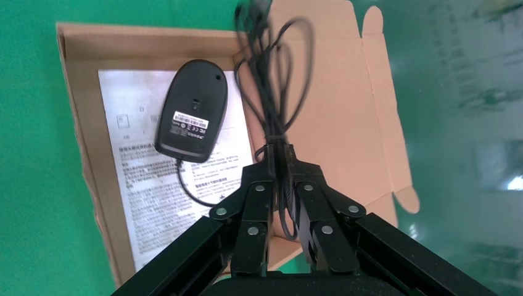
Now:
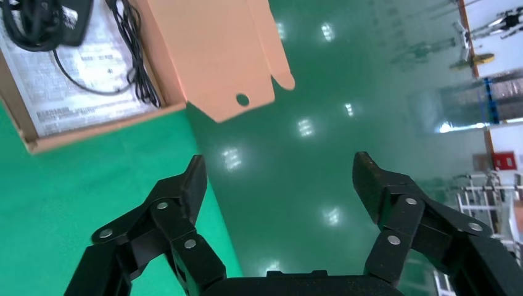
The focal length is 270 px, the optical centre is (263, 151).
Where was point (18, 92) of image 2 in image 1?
[124, 239]
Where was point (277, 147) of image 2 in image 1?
hidden
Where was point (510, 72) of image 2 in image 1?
out of view
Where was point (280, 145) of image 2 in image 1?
hidden
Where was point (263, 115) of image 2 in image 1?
hidden
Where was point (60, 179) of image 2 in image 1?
out of view
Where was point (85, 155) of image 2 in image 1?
out of view
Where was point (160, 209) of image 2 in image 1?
on the gripper
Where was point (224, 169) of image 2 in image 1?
out of view
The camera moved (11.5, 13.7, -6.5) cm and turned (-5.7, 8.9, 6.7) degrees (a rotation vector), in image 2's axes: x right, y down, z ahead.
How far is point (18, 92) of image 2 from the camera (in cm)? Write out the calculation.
Same point in image 1: (124, 239)
Lens distortion: small
Corrected for the turn = (124, 239) rotated by (5.7, -8.9, -6.7) degrees = (82, 236)
Shift in y = 236 − 92 = 144 px
Pixels from centre = 236 − 151 = 85 px
Depth = (focal length × move down − pixels from centre × move ahead) ÷ shift = (270 × 13.7 − 85 × (-6.5)) ÷ 144 = (3699 − (-552.5)) ÷ 144 = 4251.5 ÷ 144 = 29.5 cm
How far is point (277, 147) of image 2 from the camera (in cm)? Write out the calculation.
Same point in image 1: hidden, so can't triangulate
Estimated depth ≈ 58.0 cm
